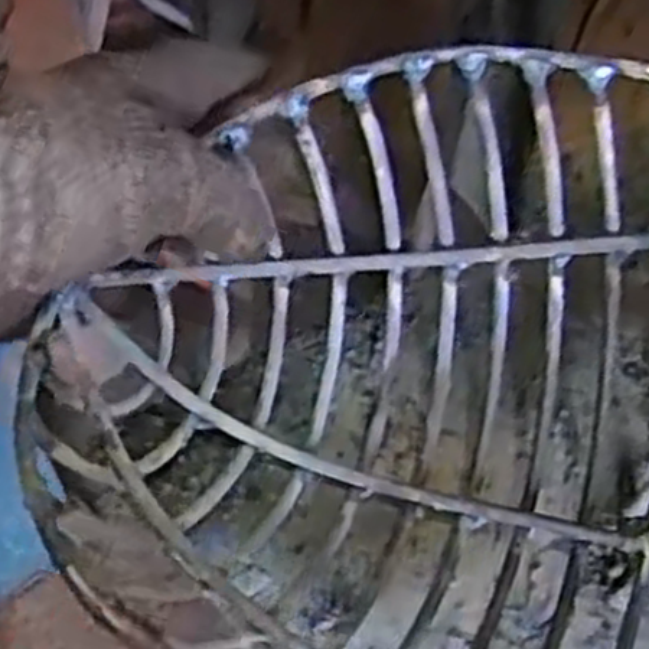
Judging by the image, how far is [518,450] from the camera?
416 millimetres

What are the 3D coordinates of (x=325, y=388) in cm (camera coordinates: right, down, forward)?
(0.0, 2.4, 40.9)

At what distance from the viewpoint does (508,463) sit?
41.2 cm

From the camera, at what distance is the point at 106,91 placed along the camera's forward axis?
330mm

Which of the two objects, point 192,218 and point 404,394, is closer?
point 192,218

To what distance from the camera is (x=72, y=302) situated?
349 mm

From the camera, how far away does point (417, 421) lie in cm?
41.8

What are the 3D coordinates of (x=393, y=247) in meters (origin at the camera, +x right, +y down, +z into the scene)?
(0.025, -0.028, 0.408)

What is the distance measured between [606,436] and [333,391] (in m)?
0.109

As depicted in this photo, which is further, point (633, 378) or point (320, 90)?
point (633, 378)

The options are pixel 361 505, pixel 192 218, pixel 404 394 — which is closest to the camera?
pixel 192 218

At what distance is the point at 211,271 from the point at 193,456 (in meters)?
0.065

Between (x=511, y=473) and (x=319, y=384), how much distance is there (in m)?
0.078

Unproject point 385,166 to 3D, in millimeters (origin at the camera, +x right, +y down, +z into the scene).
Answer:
(22, -57, 404)

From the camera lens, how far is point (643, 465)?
413 mm

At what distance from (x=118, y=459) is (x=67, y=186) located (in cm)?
8.9

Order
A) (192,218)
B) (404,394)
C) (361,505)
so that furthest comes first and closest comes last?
(404,394), (361,505), (192,218)

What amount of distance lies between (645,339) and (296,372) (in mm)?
152

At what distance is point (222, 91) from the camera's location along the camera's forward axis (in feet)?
1.294

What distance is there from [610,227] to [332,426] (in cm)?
12.4

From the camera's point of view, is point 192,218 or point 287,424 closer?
point 192,218

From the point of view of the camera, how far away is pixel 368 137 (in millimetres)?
398

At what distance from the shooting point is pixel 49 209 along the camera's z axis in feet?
1.019
